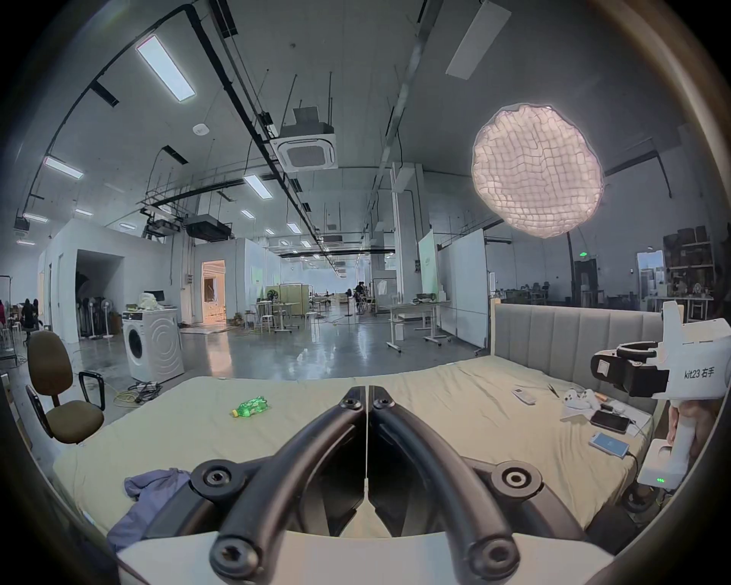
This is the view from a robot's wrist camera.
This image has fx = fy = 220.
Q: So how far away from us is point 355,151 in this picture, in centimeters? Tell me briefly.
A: Relative to the camera, point 355,151 sits at a depth of 569.4 centimeters.
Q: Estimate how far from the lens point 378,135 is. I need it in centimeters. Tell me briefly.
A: The distance from the camera to point 378,135 is 498.1 centimeters.
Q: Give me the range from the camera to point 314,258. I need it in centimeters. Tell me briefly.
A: From the lens, point 314,258 is about 784.9 centimeters away.
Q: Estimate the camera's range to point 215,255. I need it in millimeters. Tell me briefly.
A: In camera coordinates, point 215,255 has a depth of 6441 millimeters.
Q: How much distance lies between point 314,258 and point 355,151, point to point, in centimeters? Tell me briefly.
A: As the crow flies, point 314,258 to point 355,151 is 404.9 centimeters.
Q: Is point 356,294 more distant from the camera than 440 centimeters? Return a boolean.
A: true
